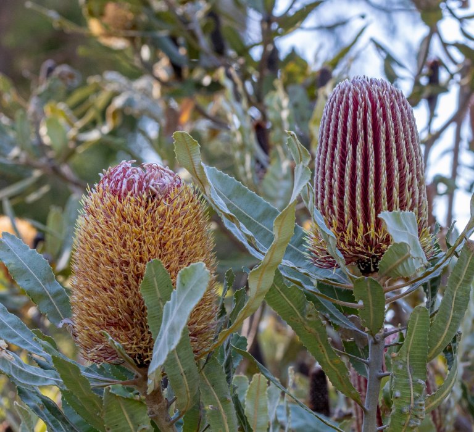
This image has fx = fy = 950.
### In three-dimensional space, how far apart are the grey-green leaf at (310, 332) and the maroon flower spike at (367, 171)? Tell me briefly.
10.3 centimeters

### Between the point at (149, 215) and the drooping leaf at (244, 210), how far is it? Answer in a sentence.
That's roughly 6.9 centimeters.

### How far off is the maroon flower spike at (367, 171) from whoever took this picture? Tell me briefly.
About 57.1 centimeters.

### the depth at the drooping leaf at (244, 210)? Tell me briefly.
Maybe 59.7 centimeters.

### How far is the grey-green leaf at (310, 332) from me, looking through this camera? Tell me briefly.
56.3 centimeters or so.

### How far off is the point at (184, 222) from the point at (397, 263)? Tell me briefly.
Just about 12.8 centimeters.

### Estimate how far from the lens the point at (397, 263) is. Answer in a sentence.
I'd say 53.6 centimeters.

